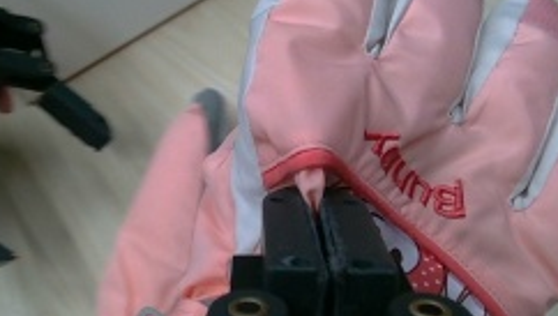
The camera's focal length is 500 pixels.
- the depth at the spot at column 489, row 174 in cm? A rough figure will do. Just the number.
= 11
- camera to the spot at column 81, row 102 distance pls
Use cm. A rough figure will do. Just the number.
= 26
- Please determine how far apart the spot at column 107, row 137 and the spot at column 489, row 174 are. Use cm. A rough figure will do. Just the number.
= 21
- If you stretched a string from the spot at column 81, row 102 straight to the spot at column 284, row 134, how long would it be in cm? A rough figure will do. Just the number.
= 19
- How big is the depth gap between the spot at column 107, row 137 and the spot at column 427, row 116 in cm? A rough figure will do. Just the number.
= 15
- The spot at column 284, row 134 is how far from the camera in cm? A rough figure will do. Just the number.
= 10
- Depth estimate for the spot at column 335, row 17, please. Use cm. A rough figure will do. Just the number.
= 11
